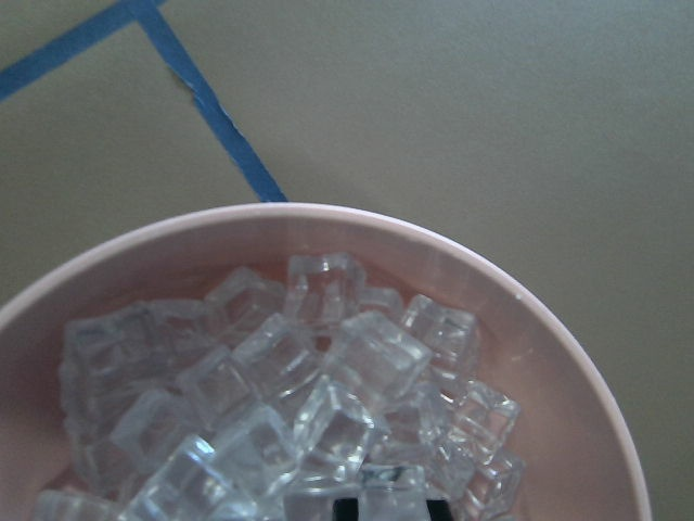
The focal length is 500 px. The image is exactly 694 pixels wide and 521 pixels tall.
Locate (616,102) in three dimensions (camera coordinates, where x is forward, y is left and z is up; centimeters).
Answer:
(24.5, -13.1, 7.7)

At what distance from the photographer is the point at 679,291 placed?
24.9cm

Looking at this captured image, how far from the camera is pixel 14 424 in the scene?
5.88 inches

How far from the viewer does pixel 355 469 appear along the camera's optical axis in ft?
0.485

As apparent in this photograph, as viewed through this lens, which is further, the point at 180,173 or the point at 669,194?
the point at 669,194

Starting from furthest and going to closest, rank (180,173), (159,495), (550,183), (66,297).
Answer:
1. (550,183)
2. (180,173)
3. (159,495)
4. (66,297)

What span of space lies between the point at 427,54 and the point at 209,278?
145mm

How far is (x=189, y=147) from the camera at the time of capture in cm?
21.7

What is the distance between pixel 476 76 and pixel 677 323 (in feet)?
0.517

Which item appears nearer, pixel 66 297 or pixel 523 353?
pixel 66 297

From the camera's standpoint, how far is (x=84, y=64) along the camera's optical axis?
212mm

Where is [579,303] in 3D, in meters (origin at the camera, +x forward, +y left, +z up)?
(0.242, -0.112, -0.021)

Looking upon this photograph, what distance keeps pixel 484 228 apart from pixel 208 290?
130 millimetres

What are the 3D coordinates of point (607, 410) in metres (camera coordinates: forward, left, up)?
(0.138, -0.071, -0.042)

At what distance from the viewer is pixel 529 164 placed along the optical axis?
0.784 ft

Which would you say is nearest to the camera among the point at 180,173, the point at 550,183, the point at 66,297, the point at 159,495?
the point at 66,297

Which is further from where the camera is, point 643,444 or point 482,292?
point 643,444

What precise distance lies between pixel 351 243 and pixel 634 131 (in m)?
0.181

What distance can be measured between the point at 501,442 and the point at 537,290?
8.7 centimetres

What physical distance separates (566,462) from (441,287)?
0.233ft

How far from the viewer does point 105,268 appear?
4.87 inches

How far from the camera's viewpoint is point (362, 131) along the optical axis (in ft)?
0.748

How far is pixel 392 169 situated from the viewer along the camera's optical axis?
0.753 feet
